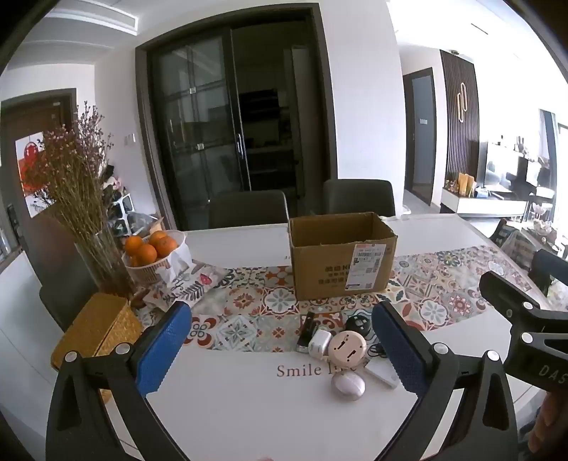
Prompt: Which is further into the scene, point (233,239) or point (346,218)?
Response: point (233,239)

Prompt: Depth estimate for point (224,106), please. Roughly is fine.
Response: approx. 146 centimeters

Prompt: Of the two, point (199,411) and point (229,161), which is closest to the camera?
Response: point (199,411)

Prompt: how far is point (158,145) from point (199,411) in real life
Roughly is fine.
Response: approx. 198 centimeters

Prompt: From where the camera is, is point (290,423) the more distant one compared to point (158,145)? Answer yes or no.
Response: no

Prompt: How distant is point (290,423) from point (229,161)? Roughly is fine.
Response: approx. 178 centimeters

